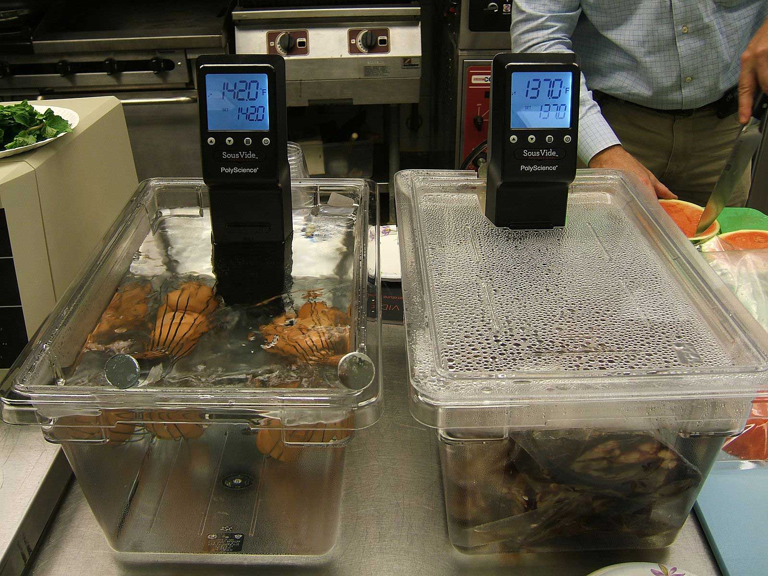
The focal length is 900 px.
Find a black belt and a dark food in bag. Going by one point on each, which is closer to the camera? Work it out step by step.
Black belt: pixel (717, 106), depth ≈ 191.6 cm
Dark food in bag: pixel (564, 487), depth ≈ 100.8 cm
Compare the depths: 100.8 < 191.6
Answer: dark food in bag
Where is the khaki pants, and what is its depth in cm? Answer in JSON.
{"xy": [678, 147], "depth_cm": 195.3}
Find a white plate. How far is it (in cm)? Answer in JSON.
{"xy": [390, 253], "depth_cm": 151.6}
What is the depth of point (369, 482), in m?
1.137
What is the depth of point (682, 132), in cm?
193.3
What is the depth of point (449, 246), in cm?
116.2
